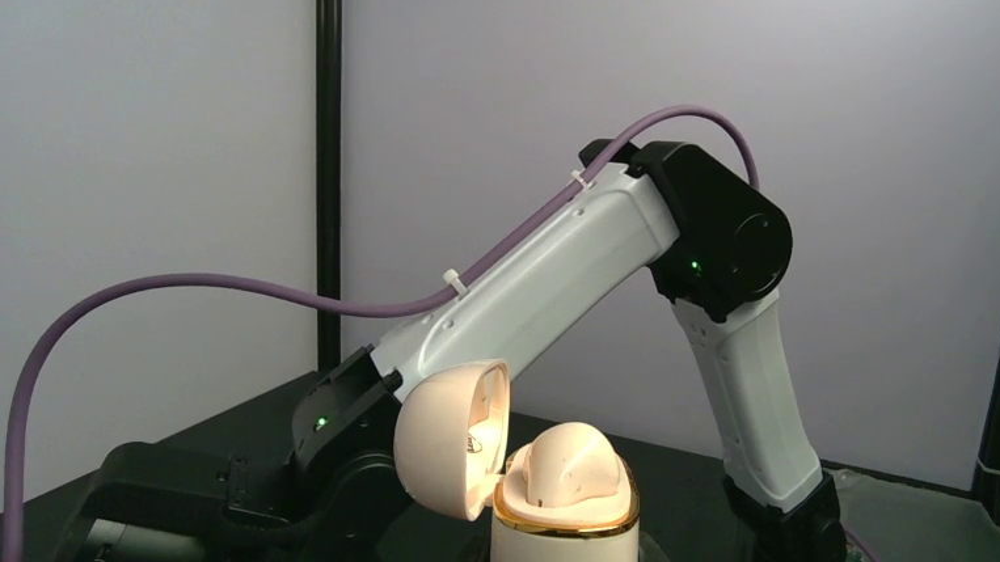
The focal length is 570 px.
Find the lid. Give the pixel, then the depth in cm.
(446, 438), 24 centimetres
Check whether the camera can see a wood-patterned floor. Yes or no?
No.
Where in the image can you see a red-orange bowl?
Not in view.
